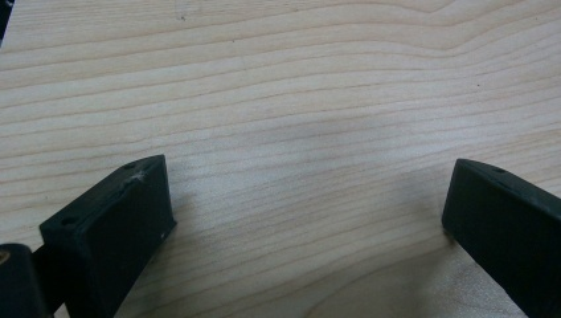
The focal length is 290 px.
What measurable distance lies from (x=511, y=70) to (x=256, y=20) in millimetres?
120

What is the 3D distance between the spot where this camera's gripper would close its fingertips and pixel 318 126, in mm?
22

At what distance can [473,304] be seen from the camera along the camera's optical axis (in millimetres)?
92

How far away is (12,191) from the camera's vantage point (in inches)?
4.20

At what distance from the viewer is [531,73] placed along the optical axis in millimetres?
127

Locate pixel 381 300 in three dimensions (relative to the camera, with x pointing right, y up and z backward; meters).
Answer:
(0.033, -0.045, -0.092)

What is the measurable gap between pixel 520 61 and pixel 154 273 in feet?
0.575

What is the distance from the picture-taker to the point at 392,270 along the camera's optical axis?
95 millimetres

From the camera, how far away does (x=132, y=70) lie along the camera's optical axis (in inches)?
5.09

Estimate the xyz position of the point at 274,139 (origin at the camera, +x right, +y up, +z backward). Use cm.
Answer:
(-0.2, 0.8, -11.4)

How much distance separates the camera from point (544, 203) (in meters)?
0.061

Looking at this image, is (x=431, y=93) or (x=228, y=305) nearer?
(x=228, y=305)

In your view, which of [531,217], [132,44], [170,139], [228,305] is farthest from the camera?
[132,44]

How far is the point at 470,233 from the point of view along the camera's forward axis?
0.259ft

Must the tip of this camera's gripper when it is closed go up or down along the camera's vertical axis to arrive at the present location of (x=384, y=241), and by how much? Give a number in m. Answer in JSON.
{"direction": "down", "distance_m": 0.021}

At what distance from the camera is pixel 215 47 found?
0.135 meters

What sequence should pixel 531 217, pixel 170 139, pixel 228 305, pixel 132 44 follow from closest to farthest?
pixel 531 217
pixel 228 305
pixel 170 139
pixel 132 44

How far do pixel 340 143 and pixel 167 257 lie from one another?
75 mm

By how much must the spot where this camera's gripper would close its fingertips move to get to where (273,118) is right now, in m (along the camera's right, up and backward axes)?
(-0.013, 0.024, -0.005)

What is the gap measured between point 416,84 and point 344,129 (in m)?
0.040

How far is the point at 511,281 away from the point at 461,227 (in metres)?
0.017

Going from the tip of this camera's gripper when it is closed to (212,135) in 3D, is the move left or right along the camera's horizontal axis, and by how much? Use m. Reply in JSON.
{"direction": "left", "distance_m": 0.037}

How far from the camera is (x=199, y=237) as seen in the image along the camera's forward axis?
0.099 metres

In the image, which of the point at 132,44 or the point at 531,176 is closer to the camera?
the point at 531,176

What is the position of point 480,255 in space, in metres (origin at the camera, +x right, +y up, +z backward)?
(0.053, -0.026, -0.076)

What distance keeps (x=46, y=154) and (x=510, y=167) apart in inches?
7.10

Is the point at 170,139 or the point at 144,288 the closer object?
the point at 144,288
